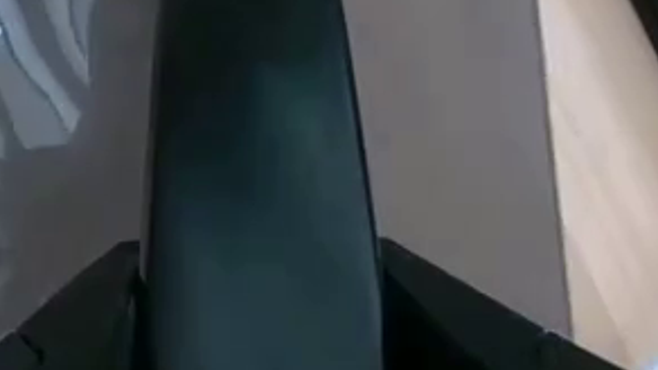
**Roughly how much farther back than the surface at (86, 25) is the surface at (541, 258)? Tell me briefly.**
2.3 inches behind.

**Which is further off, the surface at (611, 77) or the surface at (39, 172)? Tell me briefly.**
Farther: the surface at (611, 77)

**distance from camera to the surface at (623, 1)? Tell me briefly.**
Roughly 11.1 inches.

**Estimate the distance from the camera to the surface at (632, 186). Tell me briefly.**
That's 11.2 inches.

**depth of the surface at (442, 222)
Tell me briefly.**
9.9 inches.

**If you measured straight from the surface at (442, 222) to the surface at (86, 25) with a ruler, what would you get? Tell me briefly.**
About 5.1 inches apart.

